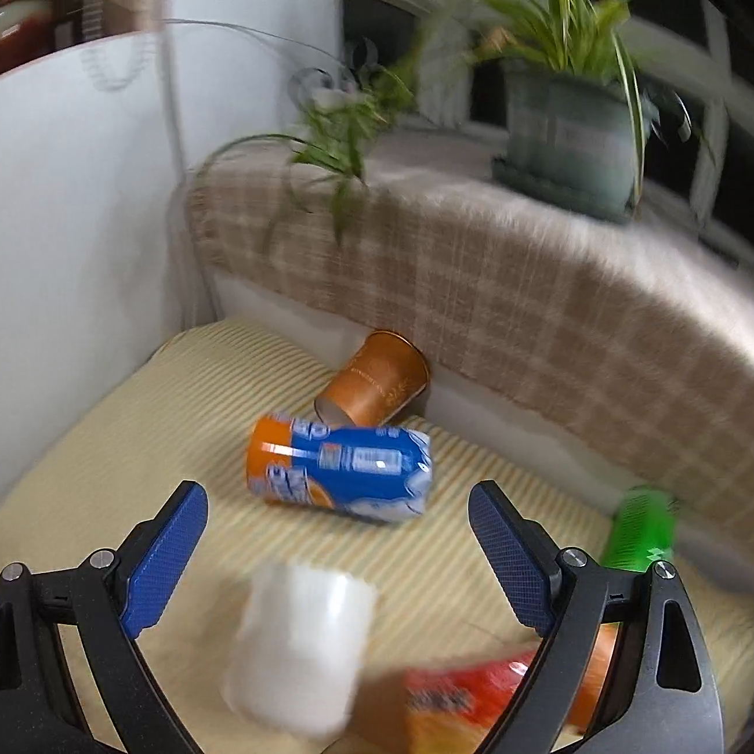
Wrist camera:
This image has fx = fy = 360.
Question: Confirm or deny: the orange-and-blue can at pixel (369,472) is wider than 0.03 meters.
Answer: Yep

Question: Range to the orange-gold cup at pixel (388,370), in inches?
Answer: 11.6 inches

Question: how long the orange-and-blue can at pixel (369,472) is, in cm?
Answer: 12.4 centimeters

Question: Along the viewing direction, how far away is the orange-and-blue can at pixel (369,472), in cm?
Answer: 22.3 centimeters

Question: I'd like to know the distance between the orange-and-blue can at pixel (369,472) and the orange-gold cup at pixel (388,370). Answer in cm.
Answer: 10.1 centimeters

